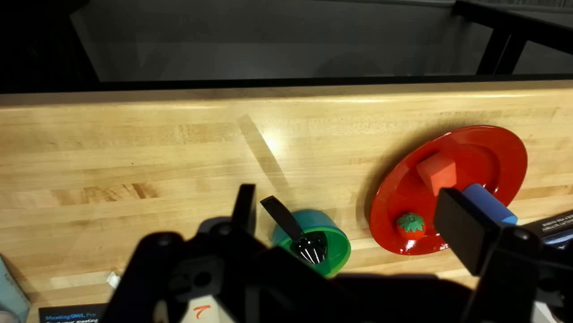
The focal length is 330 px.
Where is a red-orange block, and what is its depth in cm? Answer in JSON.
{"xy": [438, 172], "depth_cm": 44.0}
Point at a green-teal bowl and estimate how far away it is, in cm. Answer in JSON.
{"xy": [338, 249], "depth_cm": 50.2}
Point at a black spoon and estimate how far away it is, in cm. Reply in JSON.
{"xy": [281, 217], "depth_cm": 38.4}
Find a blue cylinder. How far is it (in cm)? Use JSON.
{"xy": [489, 204], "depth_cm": 49.2}
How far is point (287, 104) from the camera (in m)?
0.390
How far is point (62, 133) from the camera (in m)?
0.353
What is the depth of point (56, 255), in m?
0.445
